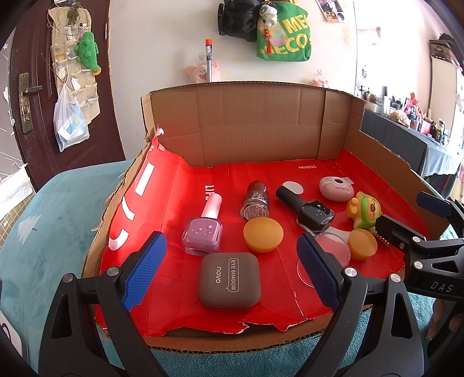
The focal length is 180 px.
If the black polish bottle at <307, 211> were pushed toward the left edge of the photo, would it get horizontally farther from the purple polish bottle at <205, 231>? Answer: No.
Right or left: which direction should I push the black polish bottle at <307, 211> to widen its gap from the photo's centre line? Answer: Right.
